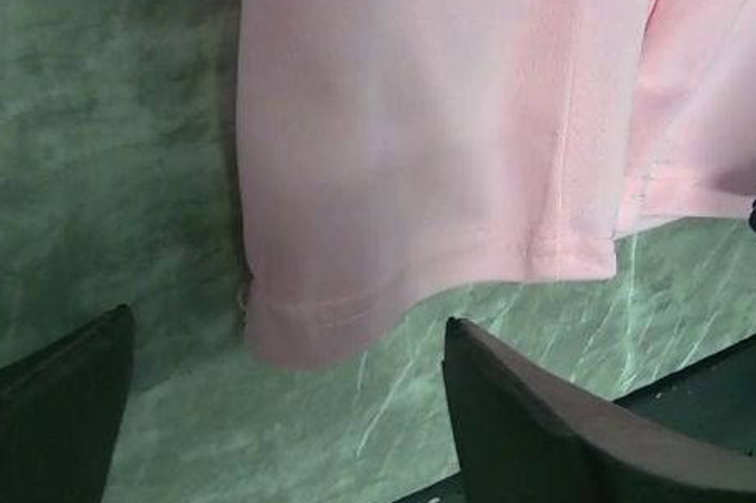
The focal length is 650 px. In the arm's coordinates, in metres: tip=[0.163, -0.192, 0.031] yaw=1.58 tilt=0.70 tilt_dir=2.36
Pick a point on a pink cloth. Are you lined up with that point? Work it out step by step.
Pink cloth: pixel (520, 59)
Going straight down, the gripper lands at: (273, 316)
Error right in the picture: about 0.071 m
Error up in the picture: about 0.055 m
Picture right, in the arm's axes = (cos(yaw), sin(yaw)) = (cos(1.58), sin(1.58)) = (-0.009, 1.000)
Picture up, in the arm's axes = (-sin(yaw), cos(yaw)) = (-1.000, -0.009)
Move = error right * picture right + error up * picture up = 0.071 * (-0.009, 1.000) + 0.055 * (-1.000, -0.009) = (-0.056, 0.071) m
New position = tip + move = (0.163, -0.192) + (-0.056, 0.071) = (0.107, -0.121) m
Distance to move = sqrt((-0.056)^2 + 0.071^2) = 0.090 m
Lined up (within 0.02 m)? 0.090 >= 0.02, so no
